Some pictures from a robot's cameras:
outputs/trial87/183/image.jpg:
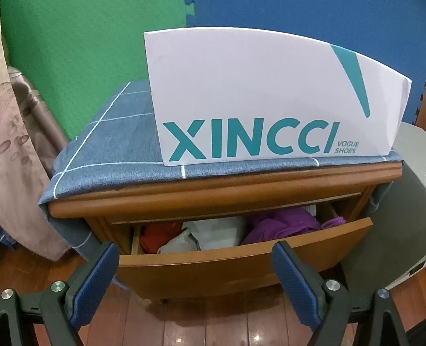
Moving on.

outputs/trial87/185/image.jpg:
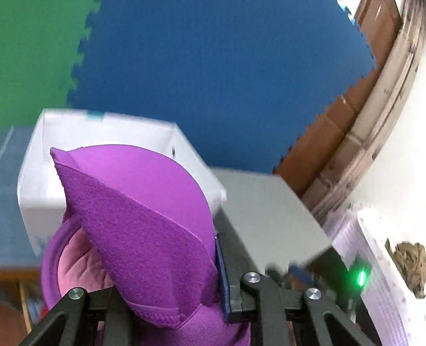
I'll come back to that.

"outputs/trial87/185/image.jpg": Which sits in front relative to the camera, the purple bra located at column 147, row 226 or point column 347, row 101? the purple bra located at column 147, row 226
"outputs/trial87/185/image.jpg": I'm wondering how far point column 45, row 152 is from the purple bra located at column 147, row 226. 394mm
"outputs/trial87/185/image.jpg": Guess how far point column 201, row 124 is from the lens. 701mm
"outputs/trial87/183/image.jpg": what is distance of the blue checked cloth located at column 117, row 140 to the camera 230mm
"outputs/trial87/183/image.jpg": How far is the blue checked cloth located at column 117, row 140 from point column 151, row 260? 153mm
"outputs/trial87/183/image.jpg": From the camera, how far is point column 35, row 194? 474mm
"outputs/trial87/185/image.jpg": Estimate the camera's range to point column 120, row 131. 380mm
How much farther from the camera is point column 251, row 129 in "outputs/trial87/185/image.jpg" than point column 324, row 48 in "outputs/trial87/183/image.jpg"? 664mm
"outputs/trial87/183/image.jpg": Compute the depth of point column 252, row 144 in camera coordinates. 187mm
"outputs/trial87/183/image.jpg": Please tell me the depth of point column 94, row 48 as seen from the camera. 506mm
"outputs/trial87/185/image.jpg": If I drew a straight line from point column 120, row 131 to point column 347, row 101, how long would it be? 1312mm
